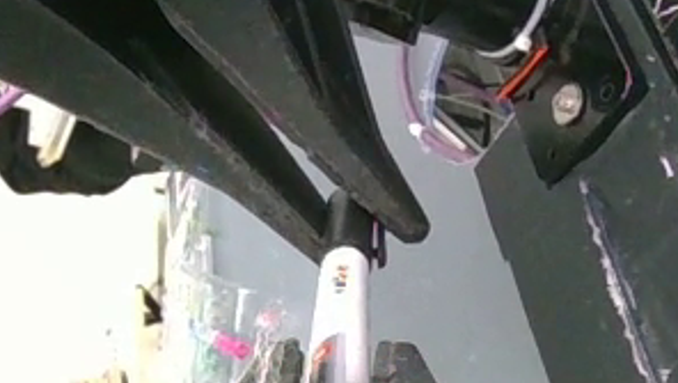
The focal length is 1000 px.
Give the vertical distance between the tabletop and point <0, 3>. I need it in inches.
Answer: 10.4 inches.
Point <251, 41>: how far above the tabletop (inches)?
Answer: 8.5 inches.
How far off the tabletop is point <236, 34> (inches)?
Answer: 8.6 inches.
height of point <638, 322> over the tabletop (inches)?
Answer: 0.0 inches.
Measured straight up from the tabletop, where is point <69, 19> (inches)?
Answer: 9.9 inches.
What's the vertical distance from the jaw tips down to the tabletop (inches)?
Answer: 8.3 inches.
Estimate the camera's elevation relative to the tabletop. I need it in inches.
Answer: 11.0 inches.
